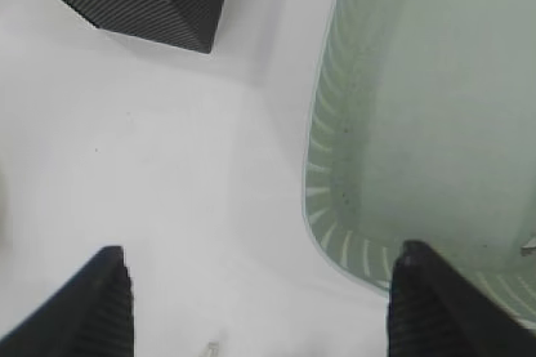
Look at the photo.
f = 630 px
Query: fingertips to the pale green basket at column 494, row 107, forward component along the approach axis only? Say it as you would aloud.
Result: twenty-two centimetres
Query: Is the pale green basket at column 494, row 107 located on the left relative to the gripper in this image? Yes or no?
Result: no
